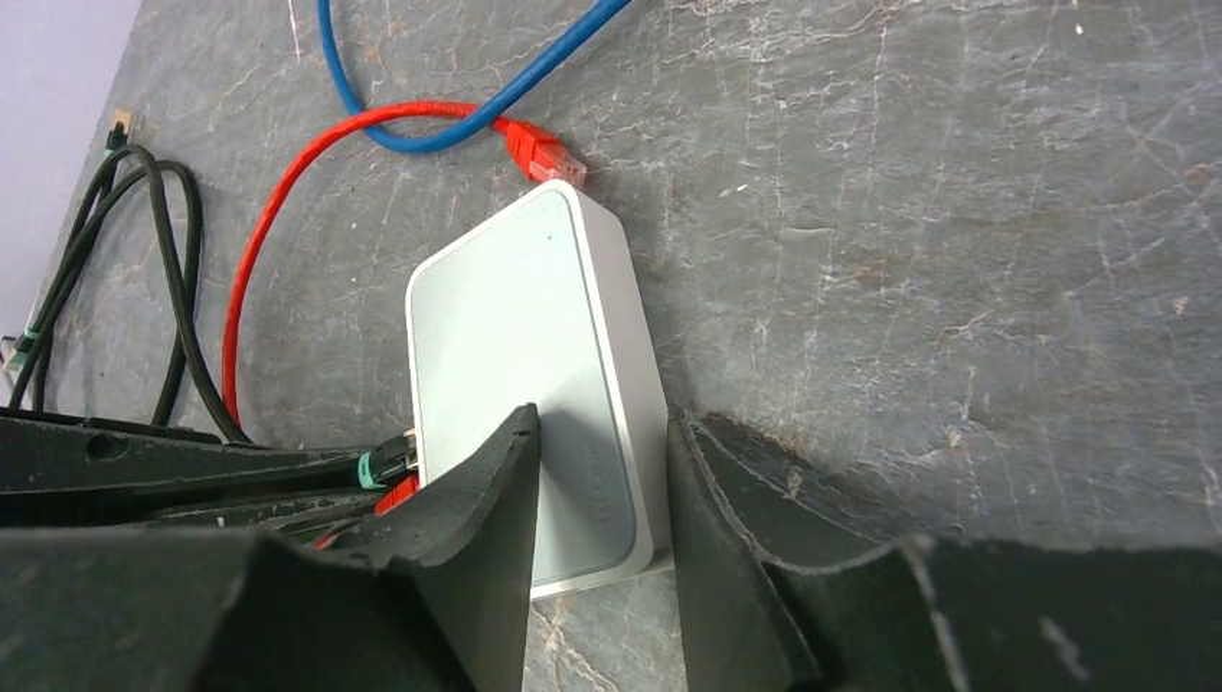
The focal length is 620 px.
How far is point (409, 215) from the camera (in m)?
0.24
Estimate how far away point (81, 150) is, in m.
0.62
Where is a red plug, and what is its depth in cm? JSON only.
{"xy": [541, 154], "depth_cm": 19.0}
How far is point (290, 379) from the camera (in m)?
0.27
